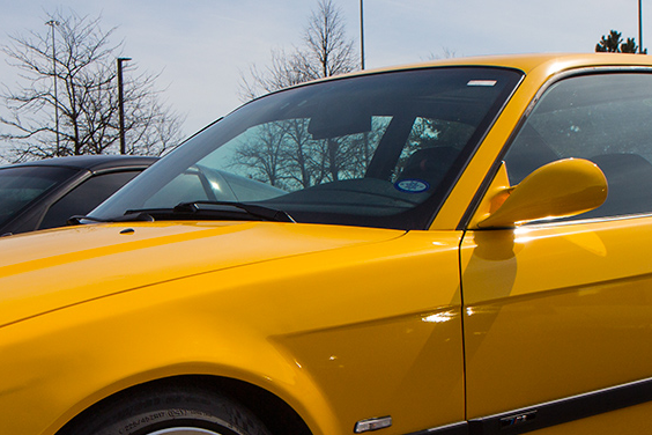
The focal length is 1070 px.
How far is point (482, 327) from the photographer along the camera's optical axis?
251 centimetres

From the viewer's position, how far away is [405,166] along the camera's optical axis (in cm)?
283

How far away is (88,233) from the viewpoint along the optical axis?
111 inches

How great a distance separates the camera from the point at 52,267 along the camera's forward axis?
90.2 inches

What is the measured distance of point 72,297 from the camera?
6.67 feet

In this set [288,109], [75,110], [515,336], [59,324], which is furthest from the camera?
[75,110]

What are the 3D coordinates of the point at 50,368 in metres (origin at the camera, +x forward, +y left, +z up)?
(1.88, 0.50, -0.27)

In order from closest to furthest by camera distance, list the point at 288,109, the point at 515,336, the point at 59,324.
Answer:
the point at 59,324
the point at 515,336
the point at 288,109

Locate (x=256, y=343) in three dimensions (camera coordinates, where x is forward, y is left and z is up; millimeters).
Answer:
(2151, 143, -255)

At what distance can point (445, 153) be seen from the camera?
2.80 m

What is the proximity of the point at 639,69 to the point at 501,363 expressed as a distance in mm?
1347

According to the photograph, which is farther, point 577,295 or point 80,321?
point 577,295

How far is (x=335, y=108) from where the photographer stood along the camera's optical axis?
10.5ft

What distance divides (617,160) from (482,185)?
62 cm

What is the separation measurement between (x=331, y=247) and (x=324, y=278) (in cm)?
13

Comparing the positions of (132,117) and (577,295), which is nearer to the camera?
(577,295)

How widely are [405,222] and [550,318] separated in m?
0.43

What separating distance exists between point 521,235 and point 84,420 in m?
1.23

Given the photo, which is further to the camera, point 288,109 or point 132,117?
point 132,117

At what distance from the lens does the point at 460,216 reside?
2.62 meters

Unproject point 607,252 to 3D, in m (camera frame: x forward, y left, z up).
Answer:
(2.81, -0.72, -0.10)

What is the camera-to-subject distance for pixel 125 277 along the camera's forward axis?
2.16 m

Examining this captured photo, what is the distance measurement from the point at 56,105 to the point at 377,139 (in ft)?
97.2
